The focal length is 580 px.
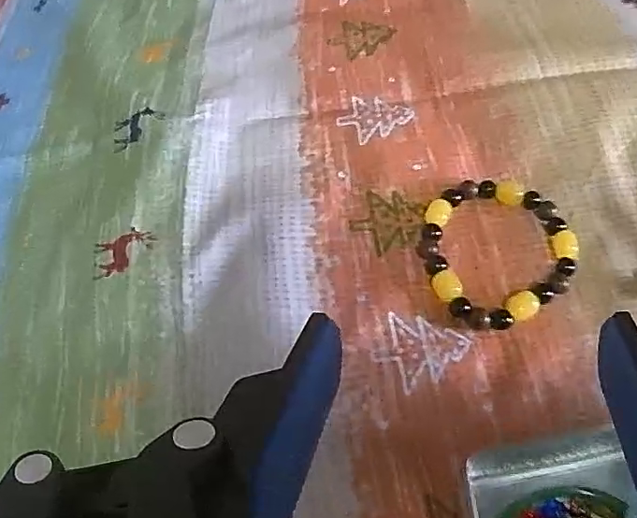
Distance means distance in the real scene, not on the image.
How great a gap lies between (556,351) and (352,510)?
4.36 inches

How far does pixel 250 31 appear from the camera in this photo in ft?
1.20

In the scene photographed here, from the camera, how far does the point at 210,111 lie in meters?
0.33

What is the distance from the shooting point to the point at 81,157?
32.8 cm

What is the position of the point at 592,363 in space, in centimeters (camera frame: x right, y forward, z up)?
(11.6, 22.6, -4.8)

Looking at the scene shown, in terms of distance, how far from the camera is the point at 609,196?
264mm

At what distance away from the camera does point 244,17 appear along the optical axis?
1.229 feet

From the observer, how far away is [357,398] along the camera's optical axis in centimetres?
23.5

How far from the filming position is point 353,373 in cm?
24.1

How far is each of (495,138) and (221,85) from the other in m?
0.17

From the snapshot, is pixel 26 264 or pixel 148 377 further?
pixel 26 264

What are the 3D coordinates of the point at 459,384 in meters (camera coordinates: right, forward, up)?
(0.057, 0.233, -0.054)

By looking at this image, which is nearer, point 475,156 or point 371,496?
point 371,496

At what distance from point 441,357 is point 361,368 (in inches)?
1.35

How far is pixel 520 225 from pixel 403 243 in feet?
0.19

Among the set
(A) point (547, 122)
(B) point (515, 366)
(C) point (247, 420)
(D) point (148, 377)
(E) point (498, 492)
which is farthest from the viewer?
(A) point (547, 122)

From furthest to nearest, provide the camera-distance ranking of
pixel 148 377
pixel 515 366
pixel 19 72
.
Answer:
pixel 19 72 → pixel 148 377 → pixel 515 366

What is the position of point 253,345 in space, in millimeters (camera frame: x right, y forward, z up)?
(-30, 255, -38)

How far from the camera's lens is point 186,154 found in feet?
1.04

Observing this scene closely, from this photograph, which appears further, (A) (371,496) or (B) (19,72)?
(B) (19,72)

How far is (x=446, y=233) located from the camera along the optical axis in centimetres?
27.2

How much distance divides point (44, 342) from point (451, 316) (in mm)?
204
